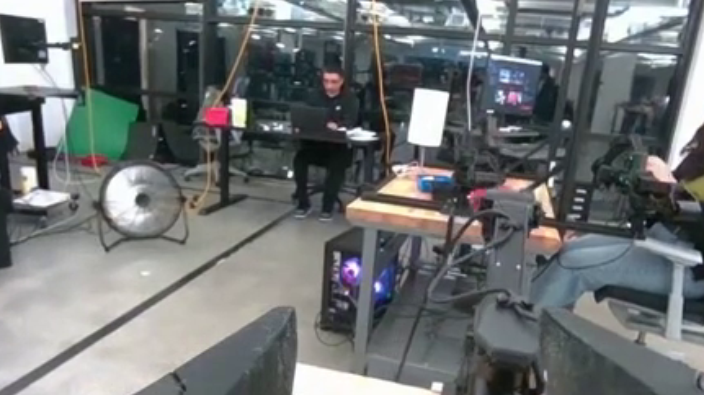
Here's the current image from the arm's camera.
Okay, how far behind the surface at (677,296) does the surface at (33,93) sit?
1.95 m
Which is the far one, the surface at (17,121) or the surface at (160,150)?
the surface at (160,150)
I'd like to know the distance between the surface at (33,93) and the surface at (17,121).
0.59 m
